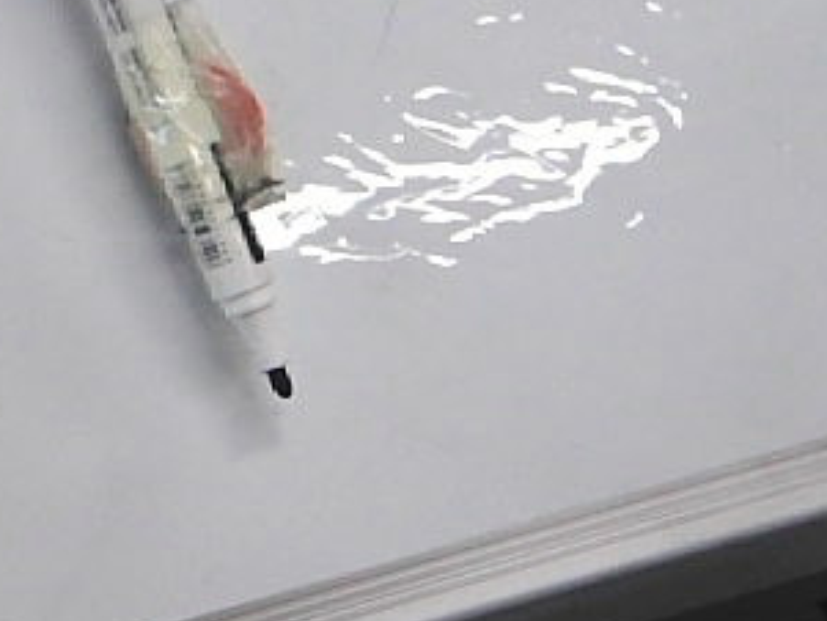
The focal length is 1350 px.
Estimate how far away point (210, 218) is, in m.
0.292
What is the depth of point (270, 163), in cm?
30.9
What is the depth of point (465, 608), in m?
0.336
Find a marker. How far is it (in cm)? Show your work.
Pixel: (174, 125)
Edges: (127, 111), (195, 82)
Span in the image = √((195 − 127)² + (111 − 82)²) = 74 px
Actual span ≈ 1.6 cm
Distance = focal length × actual span ÷ span in the image = 1350 × 1.6 ÷ 74 = 29.2 cm
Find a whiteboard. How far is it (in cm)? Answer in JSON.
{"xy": [712, 144], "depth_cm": 33.8}
